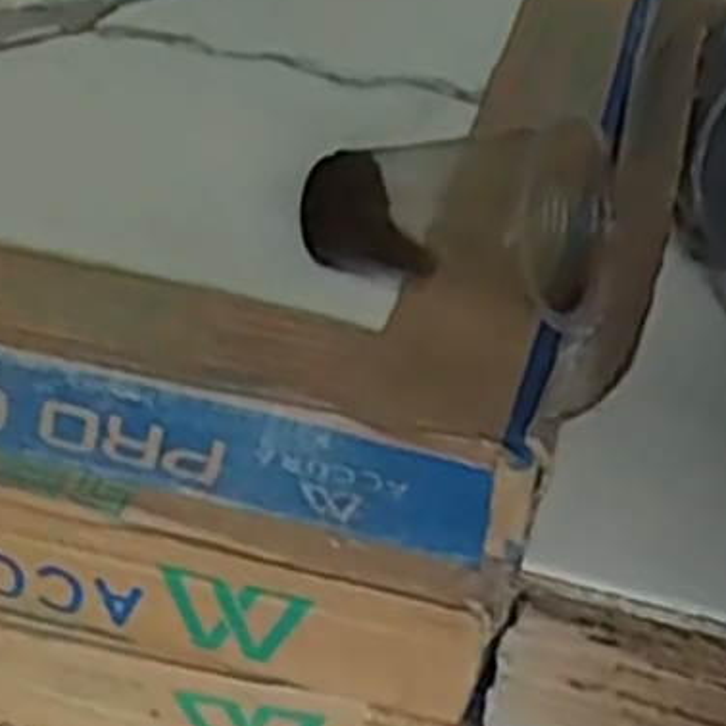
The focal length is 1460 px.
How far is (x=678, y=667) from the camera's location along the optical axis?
47.1 cm

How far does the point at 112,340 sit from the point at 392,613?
0.426 ft

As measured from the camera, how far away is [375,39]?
660mm

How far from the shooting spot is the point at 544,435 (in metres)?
0.46

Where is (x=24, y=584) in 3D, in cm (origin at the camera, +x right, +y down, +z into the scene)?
(-12.1, 7.9, 52.0)

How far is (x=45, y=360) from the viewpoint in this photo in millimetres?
480

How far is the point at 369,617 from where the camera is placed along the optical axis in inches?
19.32

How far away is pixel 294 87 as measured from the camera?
2.079ft

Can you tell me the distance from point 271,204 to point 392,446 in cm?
13.8

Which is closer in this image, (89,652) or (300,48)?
(89,652)

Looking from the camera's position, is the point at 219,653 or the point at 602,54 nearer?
the point at 219,653

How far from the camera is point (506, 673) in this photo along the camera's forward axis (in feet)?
1.56

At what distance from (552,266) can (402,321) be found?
0.05m

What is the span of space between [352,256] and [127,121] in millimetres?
134

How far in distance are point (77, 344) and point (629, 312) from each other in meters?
0.18

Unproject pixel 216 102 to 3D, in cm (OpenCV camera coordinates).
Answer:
(-6.2, -11.0, 61.3)

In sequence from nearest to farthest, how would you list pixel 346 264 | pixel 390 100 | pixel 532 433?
pixel 532 433
pixel 346 264
pixel 390 100

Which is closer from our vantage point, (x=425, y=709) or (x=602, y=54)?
(x=425, y=709)

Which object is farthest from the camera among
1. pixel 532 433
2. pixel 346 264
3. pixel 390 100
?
pixel 390 100

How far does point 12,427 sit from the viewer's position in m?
0.51

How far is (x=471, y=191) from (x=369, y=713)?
18.4cm

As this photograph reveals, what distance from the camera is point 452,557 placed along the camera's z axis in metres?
0.49

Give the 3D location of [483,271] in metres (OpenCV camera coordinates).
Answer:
(0.041, -0.031, 0.497)
